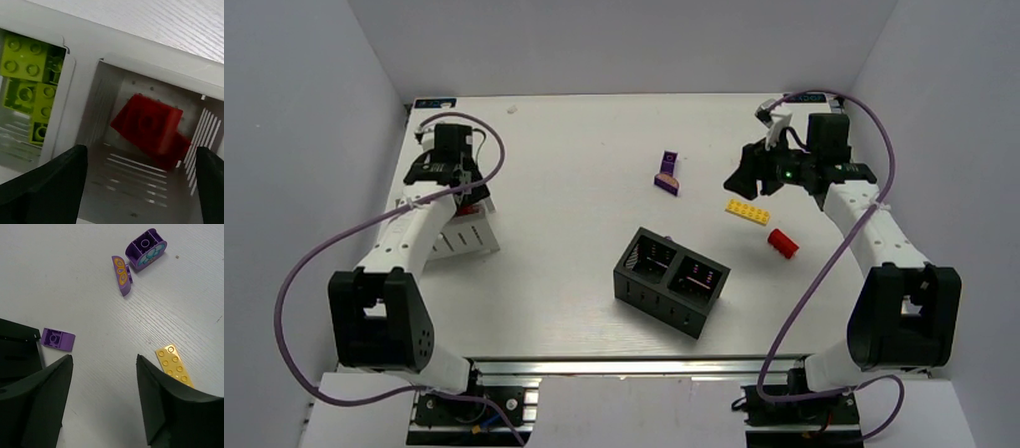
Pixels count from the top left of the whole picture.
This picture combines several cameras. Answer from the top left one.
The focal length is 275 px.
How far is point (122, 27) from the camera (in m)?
0.263
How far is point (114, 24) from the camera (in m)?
0.263
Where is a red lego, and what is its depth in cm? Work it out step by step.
Position in the image: (149, 129)
Edge pixels: (137, 146), (154, 101)
Size in the image = sqrt((154 - 137)^2 + (146 - 101)^2) = 48 px
Real size ≈ 3.8 cm
Distance = focal length * real size / size in the image = 275 * 3.8 / 48 = 21.8 cm
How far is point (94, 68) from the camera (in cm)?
14.1
